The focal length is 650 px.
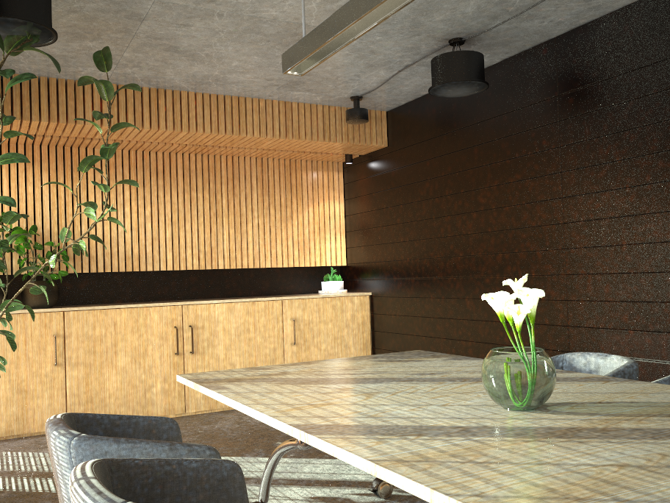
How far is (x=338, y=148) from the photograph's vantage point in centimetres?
805

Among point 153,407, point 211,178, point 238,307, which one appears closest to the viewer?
point 153,407

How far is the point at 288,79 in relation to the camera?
21.6 feet

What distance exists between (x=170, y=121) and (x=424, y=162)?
9.21 feet

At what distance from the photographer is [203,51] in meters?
5.68

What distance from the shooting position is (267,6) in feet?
15.8

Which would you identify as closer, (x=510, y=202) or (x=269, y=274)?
(x=510, y=202)

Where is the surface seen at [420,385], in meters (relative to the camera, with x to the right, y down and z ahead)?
(0.43, 0.68, 3.28)

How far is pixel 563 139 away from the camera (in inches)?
221

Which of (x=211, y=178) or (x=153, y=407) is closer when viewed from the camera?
(x=153, y=407)

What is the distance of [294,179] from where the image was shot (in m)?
8.65

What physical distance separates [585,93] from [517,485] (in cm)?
447

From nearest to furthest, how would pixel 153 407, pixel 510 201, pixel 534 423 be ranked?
pixel 534 423 < pixel 510 201 < pixel 153 407

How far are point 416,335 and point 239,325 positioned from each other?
206 centimetres

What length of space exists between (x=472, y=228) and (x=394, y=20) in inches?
93.1

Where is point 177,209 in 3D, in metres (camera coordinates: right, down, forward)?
(-1.91, -0.51, 7.88)

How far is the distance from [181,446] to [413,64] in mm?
4638

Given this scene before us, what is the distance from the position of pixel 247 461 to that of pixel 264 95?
12.7 ft

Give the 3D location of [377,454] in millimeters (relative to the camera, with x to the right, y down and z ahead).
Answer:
(135, 638, 2037)

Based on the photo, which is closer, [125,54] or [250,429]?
[125,54]

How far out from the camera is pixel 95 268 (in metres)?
7.39

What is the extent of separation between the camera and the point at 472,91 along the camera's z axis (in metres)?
5.65

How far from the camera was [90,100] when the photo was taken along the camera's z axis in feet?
20.9
